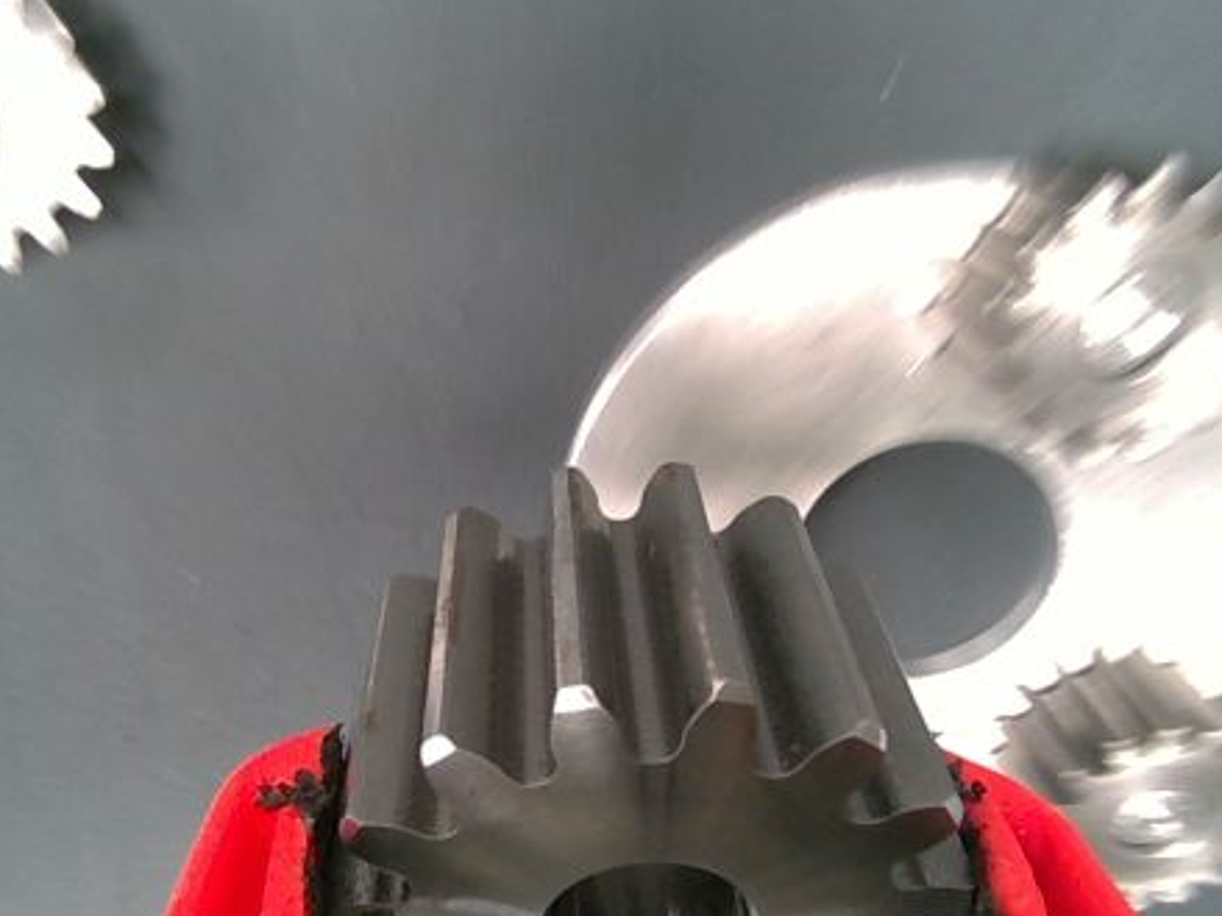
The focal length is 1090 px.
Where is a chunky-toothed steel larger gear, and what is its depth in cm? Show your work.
Pixel: (652, 786)
Endpoints: (346, 818), (935, 744)
Size in the image = sqrt((935 - 346)^2 + (818 - 744)^2) = 594 px
Actual size: about 4.3 cm
Distance = focal length * actual size / size in the image = 1090 * 4.3 / 594 = 7.9 cm
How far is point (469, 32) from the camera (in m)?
0.17
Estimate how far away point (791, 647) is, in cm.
8.1
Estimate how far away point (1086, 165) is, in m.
0.18
